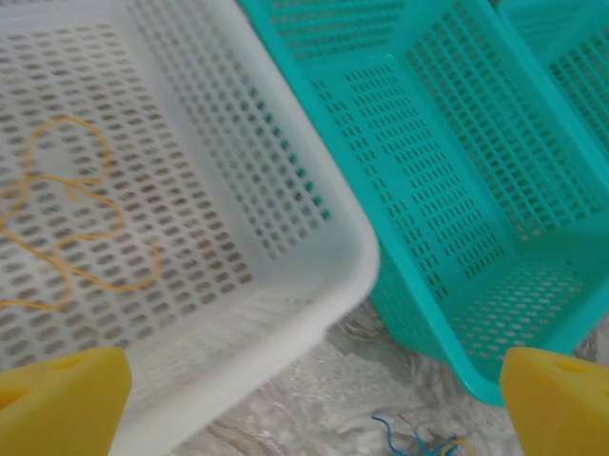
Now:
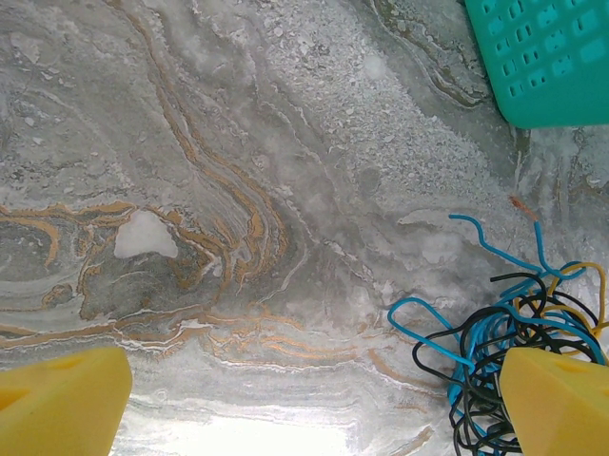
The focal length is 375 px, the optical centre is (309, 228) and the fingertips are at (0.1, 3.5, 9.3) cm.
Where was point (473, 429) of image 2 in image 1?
out of view
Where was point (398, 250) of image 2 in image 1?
[341, 451]
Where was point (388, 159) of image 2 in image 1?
[326, 392]
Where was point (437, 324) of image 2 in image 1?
out of view
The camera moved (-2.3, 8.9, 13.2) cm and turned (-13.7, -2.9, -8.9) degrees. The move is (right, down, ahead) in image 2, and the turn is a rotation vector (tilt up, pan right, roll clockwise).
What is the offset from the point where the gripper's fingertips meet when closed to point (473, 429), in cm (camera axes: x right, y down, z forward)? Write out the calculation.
In image 1: out of view, so can't triangulate
Depth ≈ 16.3 cm
Right of the camera ≈ 7.2 cm
Down from the camera ≈ 8.9 cm
Offset = (right, down, depth) − fingertips = (7.2, 8.9, 16.3) − (0.1, 3.5, 9.3) = (7.1, 5.4, 7.0) cm
Between the fingers? no
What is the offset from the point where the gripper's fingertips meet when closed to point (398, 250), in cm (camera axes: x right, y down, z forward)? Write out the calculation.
In image 1: (341, 451)
Lens distortion: small
Without the rotation = (341, 451) rotated by (13.7, 2.9, 8.9) degrees = (331, 347)
Parallax in y = 347 − 250 = 97 px
Pixels from centre = 347 − 228 = 119 px
Depth = (focal length × move down − pixels from centre × move ahead) / parallax = (375 × 8.9 − 119 × 13.2) / 97 = (3337.5 − 1570.8) / 97 = 1766.7 / 97 = 18.2 cm
Right of the camera = (x − centre x) × depth / focal length = (398 − 309) × 18.2 / 375 = 4.3 cm
Down from the camera = (y − centre y) × depth / focal length = (250 − 228) × 18.2 / 375 = 1.1 cm
Offset = (right, down, depth) − fingertips = (4.3, 1.1, 18.2) − (0.1, 3.5, 9.3) = (4.2, -2.4, 8.9) cm
Between the fingers? no
